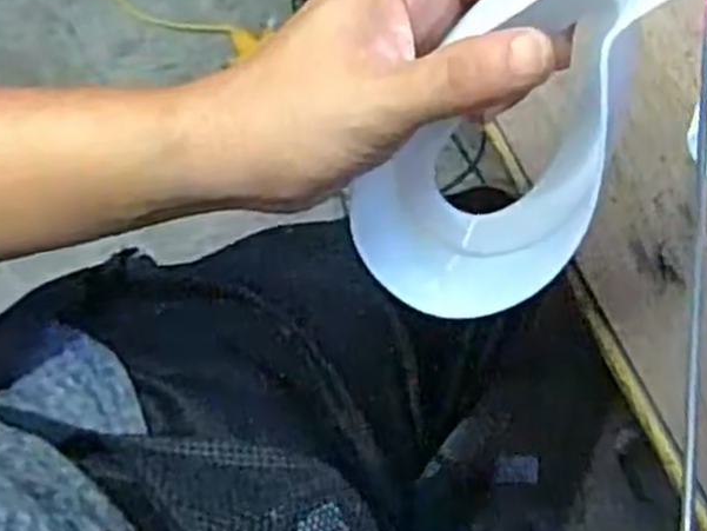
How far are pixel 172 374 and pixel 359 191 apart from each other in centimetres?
13.5

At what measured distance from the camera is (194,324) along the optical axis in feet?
1.667

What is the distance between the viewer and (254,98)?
318mm

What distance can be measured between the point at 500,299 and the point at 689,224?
0.555ft

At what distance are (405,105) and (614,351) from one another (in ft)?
0.867

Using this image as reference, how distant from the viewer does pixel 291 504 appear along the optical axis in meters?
0.427

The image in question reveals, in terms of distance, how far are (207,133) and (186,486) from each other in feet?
0.563

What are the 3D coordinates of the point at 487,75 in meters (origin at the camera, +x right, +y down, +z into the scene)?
(0.041, -0.058, 0.282)

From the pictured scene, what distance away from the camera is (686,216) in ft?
1.625

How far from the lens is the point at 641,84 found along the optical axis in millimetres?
515

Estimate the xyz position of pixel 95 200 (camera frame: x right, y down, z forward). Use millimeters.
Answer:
(-88, -23, 351)

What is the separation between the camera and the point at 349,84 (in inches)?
11.89

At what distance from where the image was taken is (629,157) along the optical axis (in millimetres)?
508

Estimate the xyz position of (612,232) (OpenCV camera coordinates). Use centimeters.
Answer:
(14.3, -1.8, 50.4)

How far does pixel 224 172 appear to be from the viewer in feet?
1.079

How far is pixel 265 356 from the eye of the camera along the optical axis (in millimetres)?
501

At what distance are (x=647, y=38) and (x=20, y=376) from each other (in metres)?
0.368
